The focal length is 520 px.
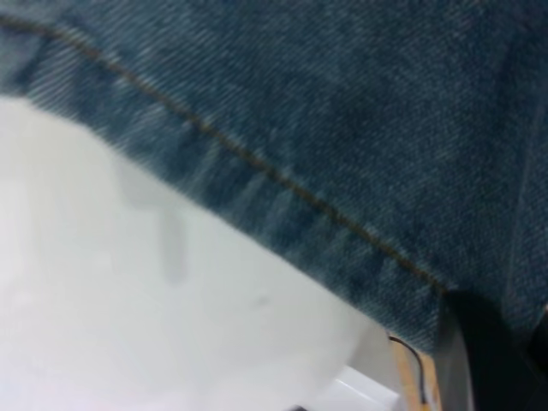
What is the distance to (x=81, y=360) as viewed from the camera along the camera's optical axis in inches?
8.08

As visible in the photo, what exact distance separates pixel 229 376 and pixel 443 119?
0.456 ft

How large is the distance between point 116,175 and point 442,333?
102mm

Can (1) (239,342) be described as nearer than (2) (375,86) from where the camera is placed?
No

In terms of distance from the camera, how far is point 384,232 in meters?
0.117

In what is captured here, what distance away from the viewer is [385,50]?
0.381 ft

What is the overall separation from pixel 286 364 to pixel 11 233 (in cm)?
11.0

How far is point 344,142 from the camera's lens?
117mm

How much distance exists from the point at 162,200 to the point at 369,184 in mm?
74

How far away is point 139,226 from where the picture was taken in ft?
0.556

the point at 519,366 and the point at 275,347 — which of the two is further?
the point at 275,347

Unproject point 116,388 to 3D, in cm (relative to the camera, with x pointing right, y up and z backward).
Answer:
(-6.7, -7.2, -21.4)

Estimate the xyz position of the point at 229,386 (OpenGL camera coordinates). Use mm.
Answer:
(-21, -71, -215)

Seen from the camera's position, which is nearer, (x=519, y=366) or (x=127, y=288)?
(x=519, y=366)

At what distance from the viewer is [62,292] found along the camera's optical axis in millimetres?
185

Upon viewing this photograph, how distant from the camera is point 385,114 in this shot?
11.7cm

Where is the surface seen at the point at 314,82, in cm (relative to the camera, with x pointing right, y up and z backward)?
(0.8, 2.8, -11.5)

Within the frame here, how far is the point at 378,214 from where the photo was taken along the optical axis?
11.7 centimetres

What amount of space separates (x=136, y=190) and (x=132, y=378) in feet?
0.295

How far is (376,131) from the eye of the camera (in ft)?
0.385

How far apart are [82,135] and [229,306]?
78 mm
